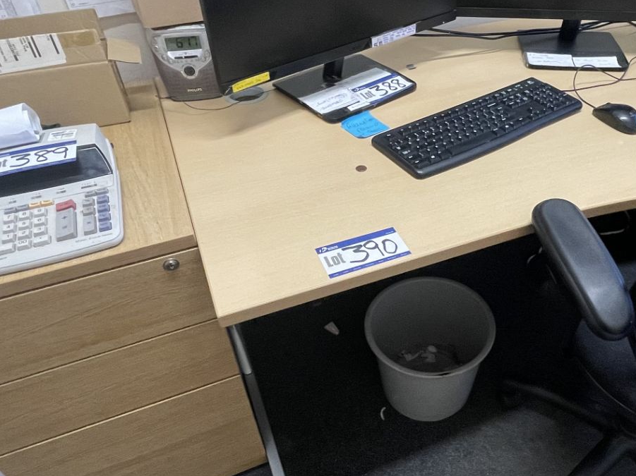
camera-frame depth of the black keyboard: 1.23 m
